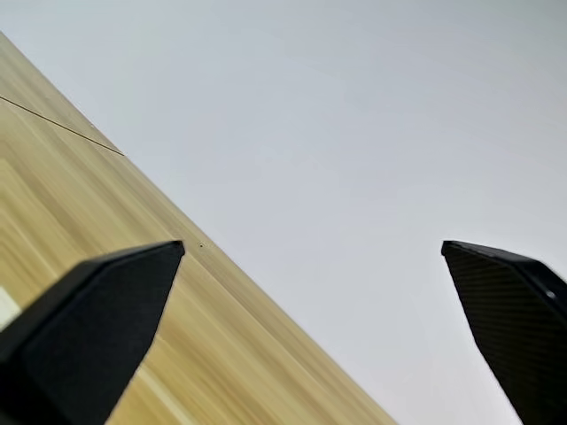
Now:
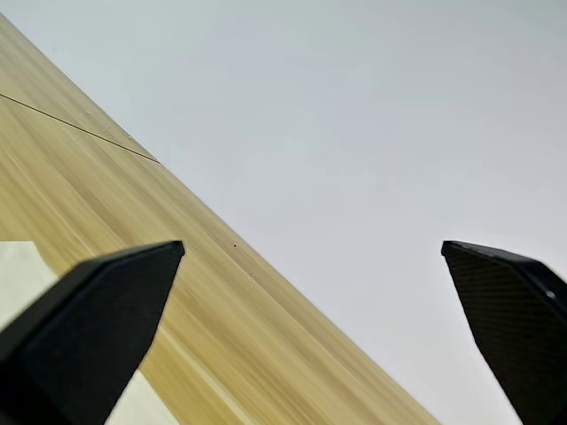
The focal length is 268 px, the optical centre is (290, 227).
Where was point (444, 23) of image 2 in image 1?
[414, 36]
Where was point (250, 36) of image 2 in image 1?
[225, 32]
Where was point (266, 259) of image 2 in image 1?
[232, 260]
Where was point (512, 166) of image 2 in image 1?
[472, 178]
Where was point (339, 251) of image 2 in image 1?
[306, 253]
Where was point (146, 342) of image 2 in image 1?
on the gripper
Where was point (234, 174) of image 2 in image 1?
[202, 171]
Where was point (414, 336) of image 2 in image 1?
[375, 340]
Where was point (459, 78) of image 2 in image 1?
[426, 90]
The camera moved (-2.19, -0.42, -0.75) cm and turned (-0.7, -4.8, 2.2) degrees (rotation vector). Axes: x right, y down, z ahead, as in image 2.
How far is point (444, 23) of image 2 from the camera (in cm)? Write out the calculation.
Same point in image 1: (414, 36)
Lens distortion: small
Corrected for the turn = (414, 36) rotated by (0.7, 4.8, -2.2) degrees = (436, 17)
Parallax in x = 436 - 444 = -8 px, too small to triangulate
Depth by eye: about 53.3 cm
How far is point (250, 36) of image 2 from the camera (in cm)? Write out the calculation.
Same point in image 1: (225, 32)
Lens distortion: small
Corrected for the turn = (225, 32) rotated by (0.7, 4.8, -2.2) degrees = (241, 33)
Parallax in x = 241 - 250 = -9 px, too small to triangulate
Depth by eye: about 63.9 cm
